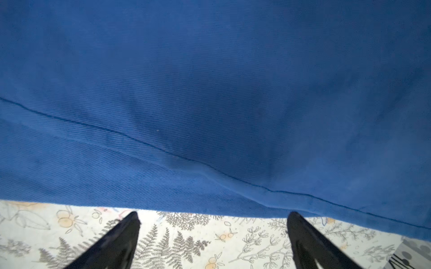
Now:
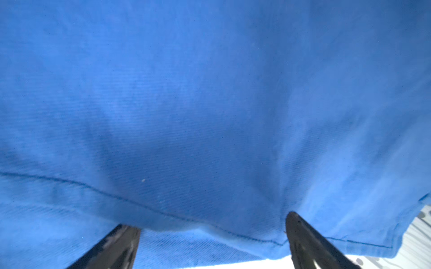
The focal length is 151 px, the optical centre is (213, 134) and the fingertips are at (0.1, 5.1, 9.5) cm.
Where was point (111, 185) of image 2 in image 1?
[137, 133]
